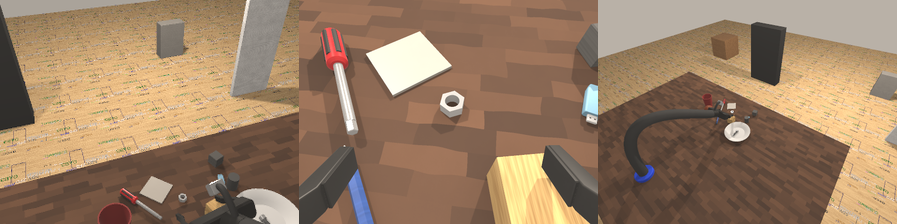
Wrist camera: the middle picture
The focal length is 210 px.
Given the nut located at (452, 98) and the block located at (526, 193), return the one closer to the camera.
block
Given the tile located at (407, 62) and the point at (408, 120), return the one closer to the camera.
point at (408, 120)
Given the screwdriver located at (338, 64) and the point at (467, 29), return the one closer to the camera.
screwdriver located at (338, 64)
